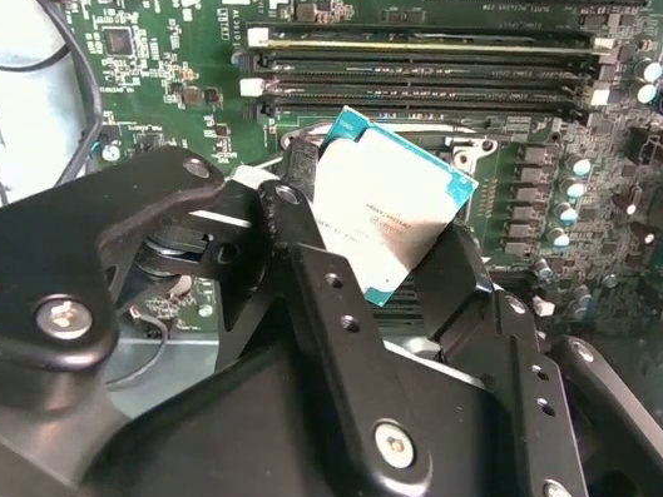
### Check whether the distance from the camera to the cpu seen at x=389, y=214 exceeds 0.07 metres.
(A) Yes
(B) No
A

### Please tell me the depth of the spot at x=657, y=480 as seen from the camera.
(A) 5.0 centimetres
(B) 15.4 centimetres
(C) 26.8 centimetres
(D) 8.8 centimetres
D

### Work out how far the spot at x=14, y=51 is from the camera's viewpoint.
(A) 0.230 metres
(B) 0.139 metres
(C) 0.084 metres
A

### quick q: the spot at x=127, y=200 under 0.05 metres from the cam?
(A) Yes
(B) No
B

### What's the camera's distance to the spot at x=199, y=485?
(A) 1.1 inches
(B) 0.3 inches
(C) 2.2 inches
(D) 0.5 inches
C

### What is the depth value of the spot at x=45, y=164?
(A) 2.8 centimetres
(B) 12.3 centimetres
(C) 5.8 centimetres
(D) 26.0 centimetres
D

